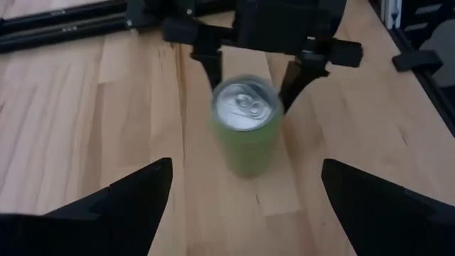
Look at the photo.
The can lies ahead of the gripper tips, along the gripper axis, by 8.5 cm.
